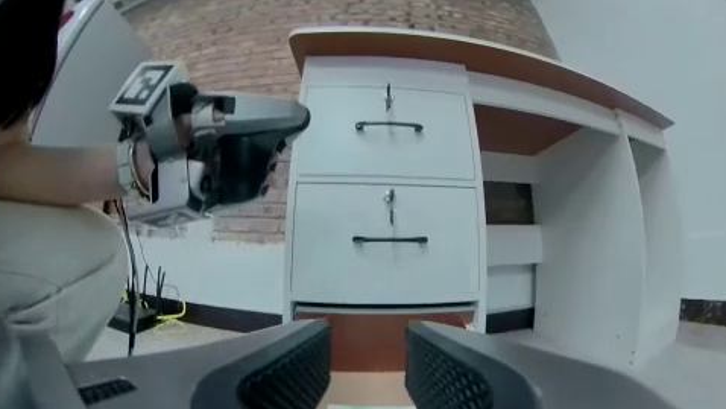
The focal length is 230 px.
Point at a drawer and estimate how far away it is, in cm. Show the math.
Pixel: (333, 266)
Opposite edges: (292, 244), (477, 244)
Apparent span = 477 - 292 = 185 px
True span ≈ 30.3 cm
Distance from the camera = focal length × true span / apparent span = 230 × 30.3 / 185 = 37.7 cm
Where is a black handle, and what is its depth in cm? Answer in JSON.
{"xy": [360, 126], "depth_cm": 37.2}
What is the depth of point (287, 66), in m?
1.03
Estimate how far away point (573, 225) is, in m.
0.63
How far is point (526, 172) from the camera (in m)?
0.84
